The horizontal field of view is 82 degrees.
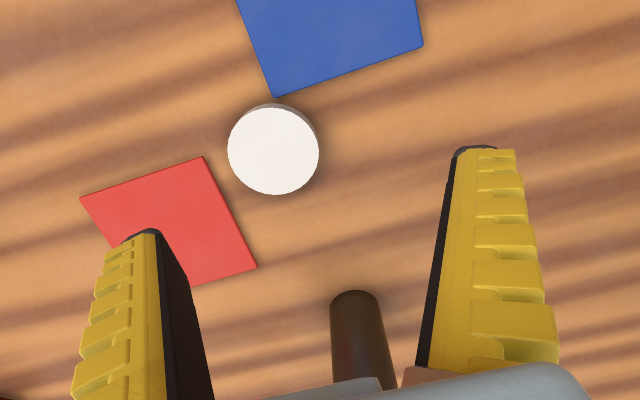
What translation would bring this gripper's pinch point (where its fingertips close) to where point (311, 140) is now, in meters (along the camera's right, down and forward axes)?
(-0.002, -0.047, 0.100)

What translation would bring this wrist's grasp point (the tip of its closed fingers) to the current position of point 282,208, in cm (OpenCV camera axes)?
(-2.4, -0.2, 13.7)

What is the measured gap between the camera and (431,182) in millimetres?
270

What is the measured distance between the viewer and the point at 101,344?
88mm

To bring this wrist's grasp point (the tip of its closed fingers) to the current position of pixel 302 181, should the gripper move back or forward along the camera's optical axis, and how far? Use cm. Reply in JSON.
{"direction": "forward", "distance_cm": 11.3}

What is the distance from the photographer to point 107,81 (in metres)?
0.24

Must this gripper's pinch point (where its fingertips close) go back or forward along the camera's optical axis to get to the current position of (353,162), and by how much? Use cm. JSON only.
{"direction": "forward", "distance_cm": 12.2}

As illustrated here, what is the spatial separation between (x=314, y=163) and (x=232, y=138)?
0.183 feet

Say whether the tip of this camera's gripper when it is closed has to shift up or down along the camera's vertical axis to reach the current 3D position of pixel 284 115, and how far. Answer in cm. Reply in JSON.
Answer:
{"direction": "up", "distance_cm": 6.1}

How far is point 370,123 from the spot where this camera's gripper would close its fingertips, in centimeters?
13.1

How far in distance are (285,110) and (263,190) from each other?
2.27 inches

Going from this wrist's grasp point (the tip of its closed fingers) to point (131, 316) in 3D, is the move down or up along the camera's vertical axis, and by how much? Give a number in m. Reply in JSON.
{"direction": "down", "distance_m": 0.022}

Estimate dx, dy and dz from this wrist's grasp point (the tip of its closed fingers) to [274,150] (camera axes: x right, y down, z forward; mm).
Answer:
(-26, -40, 103)

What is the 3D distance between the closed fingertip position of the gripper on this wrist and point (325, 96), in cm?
12.7

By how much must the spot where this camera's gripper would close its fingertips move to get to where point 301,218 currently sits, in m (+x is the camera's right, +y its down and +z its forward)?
(-0.010, 0.006, 0.141)

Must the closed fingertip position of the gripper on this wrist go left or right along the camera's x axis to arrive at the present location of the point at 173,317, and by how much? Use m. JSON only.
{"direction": "left", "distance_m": 0.034}

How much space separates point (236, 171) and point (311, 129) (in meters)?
0.06

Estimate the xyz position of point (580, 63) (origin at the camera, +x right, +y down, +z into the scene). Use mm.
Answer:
(166, -87, 236)

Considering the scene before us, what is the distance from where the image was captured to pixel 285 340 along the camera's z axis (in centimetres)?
33.6

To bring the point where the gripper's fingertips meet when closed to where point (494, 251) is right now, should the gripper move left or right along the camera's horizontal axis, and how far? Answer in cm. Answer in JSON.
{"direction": "right", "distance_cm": 4.1}
